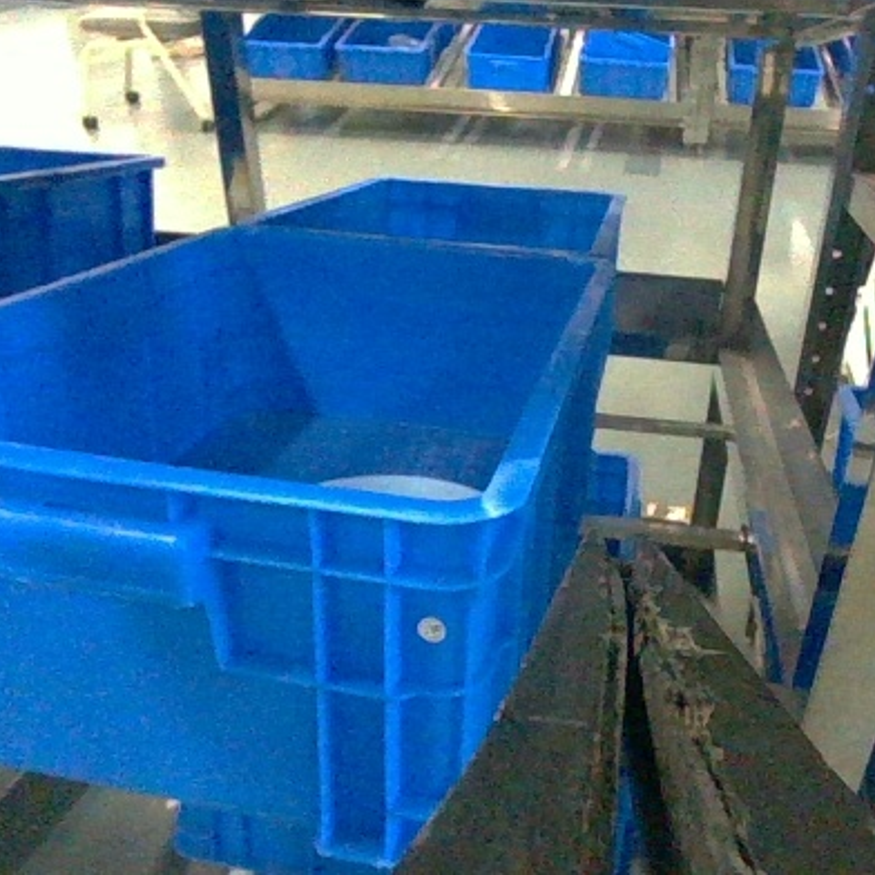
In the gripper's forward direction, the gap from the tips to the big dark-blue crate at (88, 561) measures 15.4 centimeters.
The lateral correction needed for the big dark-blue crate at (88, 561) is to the left.
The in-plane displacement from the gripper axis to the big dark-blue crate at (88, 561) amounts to 16.7 centimeters left and 14.6 centimeters down.
